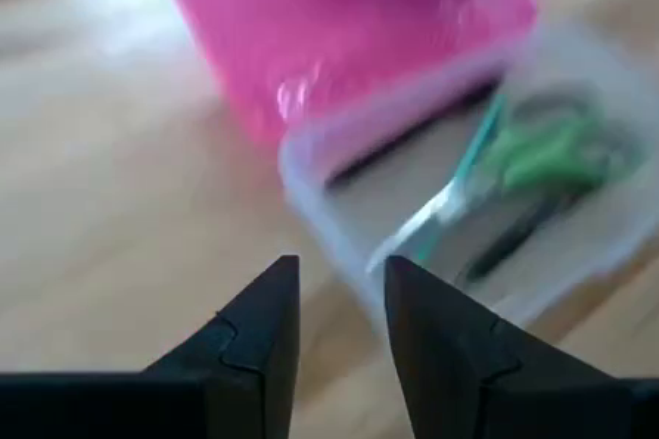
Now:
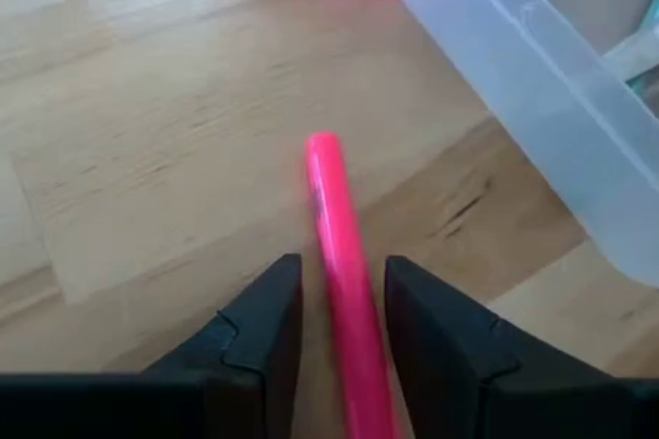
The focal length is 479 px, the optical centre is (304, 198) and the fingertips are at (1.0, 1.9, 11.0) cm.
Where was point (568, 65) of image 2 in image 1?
[363, 250]
